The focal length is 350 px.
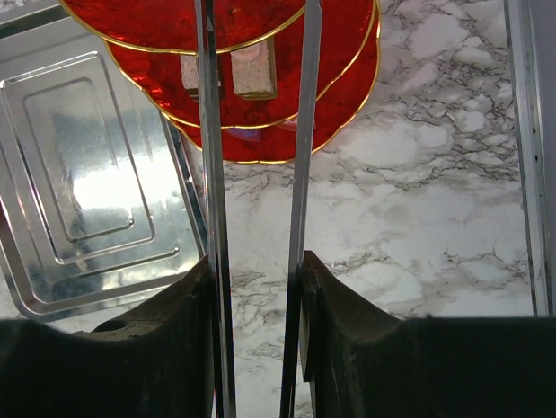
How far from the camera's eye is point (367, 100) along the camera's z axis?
1.247 feet

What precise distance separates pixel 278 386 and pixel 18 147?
0.42 metres

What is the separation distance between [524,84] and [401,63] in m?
0.13

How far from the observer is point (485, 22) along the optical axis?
36.4cm

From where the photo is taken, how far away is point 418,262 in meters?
0.40

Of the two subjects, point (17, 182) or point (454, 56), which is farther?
point (17, 182)

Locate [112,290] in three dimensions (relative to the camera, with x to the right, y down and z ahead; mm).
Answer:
(-200, 99, 424)

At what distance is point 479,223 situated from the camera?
0.39 metres

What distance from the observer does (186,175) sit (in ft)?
1.32

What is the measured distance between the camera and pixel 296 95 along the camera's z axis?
0.24 meters

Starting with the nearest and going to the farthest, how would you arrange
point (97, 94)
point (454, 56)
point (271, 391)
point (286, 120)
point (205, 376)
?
point (205, 376) → point (286, 120) → point (454, 56) → point (97, 94) → point (271, 391)

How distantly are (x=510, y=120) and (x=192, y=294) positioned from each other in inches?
15.97

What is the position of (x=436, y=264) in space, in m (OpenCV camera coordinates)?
(0.179, 0.063, 0.396)

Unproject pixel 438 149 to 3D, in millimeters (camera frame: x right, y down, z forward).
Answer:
(174, -64, 381)

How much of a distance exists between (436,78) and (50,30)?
0.43 meters

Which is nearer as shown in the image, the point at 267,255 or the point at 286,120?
the point at 286,120

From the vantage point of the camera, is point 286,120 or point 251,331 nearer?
point 286,120

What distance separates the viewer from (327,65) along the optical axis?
0.24m

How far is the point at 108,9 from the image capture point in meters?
0.15

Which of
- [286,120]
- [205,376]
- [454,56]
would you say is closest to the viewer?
[205,376]

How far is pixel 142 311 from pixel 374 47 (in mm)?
339

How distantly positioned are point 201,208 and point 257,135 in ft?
0.36

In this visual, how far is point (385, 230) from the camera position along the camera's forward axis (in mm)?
395
